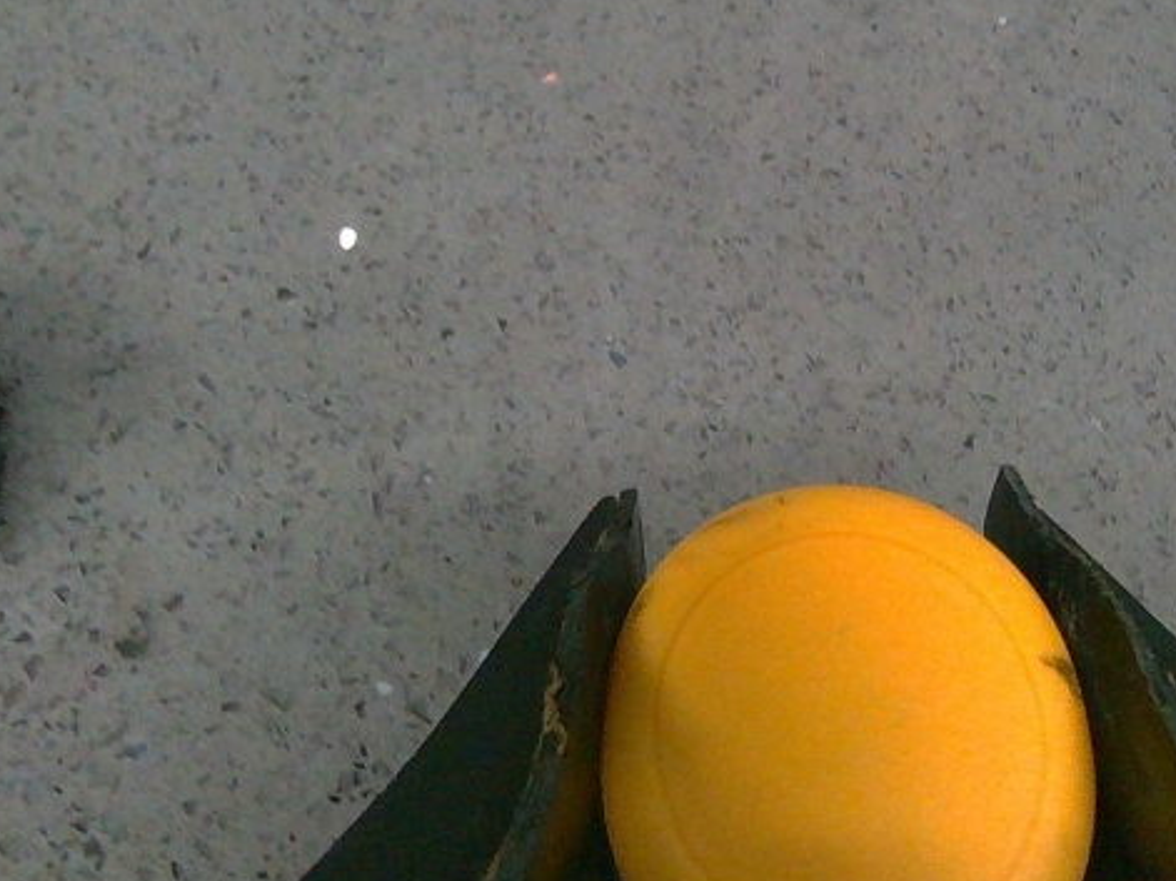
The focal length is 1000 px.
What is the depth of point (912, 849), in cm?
6.7
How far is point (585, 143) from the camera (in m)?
0.219
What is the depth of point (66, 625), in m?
0.146
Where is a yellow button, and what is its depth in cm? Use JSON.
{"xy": [847, 710], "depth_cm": 7.2}
